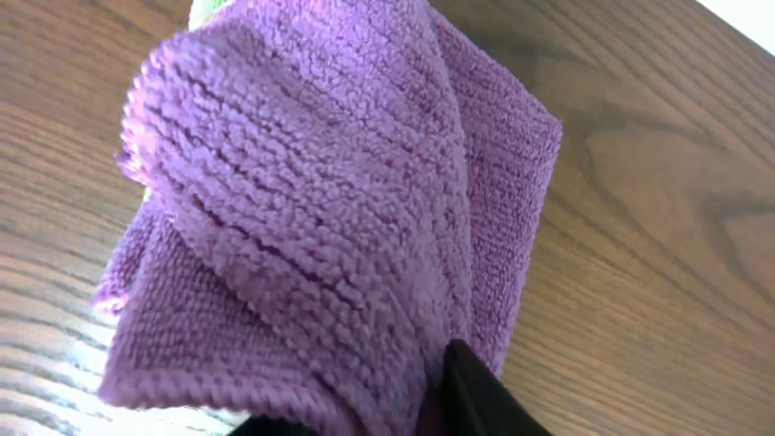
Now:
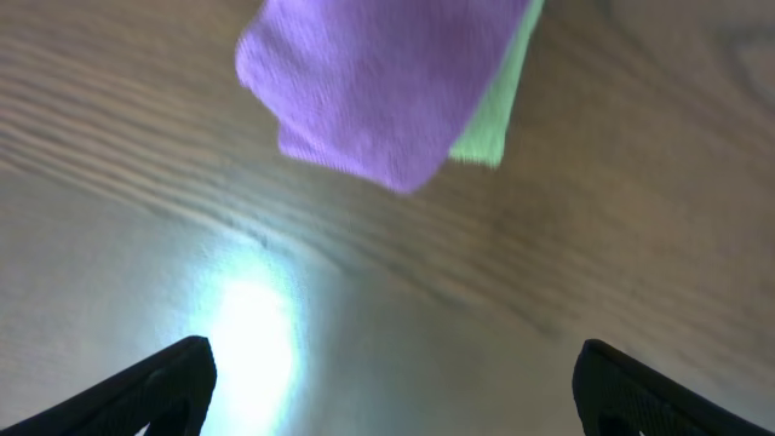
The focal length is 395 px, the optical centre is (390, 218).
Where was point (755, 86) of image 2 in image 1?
[741, 261]
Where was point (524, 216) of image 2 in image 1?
hidden
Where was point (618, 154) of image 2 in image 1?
[597, 333]
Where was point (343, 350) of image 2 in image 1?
out of view
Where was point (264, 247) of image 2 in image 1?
out of view
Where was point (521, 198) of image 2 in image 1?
hidden
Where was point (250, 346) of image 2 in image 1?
out of view
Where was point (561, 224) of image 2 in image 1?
hidden
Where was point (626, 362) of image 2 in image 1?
on the gripper
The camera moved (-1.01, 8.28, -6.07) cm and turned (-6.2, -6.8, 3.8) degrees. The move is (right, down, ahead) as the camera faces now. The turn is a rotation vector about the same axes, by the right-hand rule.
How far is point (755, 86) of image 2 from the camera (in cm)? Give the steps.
Same point in image 1: (741, 261)
Lens distortion: small
Without the rotation = (741, 261) rotated by (6.2, 6.8, -3.8) degrees = (835, 193)
Shift in y = 193 - 86 = 107 px
Pixels from centre = 193 - 218 = -25 px
Depth = (focal length · move down - pixels from centre · move ahead) / shift = (395 · 8.28 - (-25) · (-6.07)) / 107 = (3270.6 - 151.75) / 107 = 3118.85 / 107 = 29.1 cm
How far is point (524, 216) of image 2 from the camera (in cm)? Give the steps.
Same point in image 1: hidden, so can't triangulate
Estimated depth ≈ 29.1 cm
